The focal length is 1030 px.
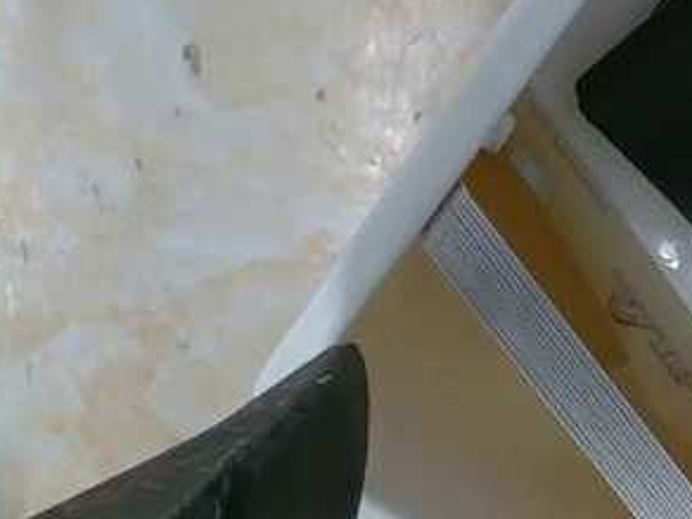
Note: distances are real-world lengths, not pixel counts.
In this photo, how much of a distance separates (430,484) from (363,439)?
0.086 ft

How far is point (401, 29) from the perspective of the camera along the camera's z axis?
19.9cm

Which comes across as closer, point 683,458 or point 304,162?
point 683,458

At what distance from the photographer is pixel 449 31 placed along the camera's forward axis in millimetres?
197

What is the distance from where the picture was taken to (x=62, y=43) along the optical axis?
0.22 meters

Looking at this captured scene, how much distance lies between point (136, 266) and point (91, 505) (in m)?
0.14

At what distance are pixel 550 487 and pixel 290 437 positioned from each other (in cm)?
7.3

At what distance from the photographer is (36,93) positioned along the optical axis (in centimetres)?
22.2

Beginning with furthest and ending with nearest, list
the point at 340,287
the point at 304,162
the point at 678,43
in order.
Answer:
the point at 304,162
the point at 678,43
the point at 340,287

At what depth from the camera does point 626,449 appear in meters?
0.15

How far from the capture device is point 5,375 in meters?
0.25

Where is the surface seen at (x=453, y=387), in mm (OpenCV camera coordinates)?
(17, 20, 164)

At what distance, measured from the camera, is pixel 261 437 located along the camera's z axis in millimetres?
109

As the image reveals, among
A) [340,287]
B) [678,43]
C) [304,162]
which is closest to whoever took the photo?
[340,287]

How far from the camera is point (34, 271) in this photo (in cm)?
23.8

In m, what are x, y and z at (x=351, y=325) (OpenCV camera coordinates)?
(0.002, 0.010, 0.153)

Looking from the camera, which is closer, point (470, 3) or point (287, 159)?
point (470, 3)

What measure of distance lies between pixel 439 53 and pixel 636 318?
64mm

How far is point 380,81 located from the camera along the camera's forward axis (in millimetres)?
204

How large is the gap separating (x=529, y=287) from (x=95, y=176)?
111 millimetres

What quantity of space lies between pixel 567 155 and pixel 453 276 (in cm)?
5.8

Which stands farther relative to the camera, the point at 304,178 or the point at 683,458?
the point at 304,178

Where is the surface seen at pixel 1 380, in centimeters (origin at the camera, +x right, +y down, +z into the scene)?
(-7.4, 2.6, 25.1)
